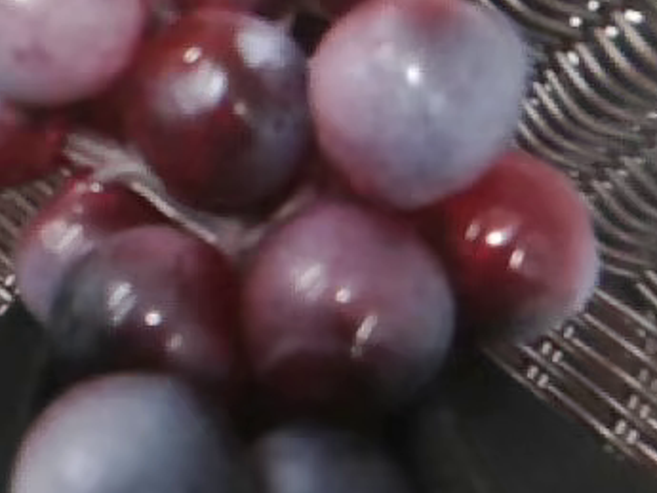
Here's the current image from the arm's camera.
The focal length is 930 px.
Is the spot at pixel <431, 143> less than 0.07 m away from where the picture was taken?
No.
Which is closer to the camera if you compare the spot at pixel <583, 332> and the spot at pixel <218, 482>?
spot at pixel <218, 482>
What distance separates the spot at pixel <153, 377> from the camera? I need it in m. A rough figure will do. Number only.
0.08
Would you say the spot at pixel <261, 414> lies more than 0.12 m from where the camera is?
No.
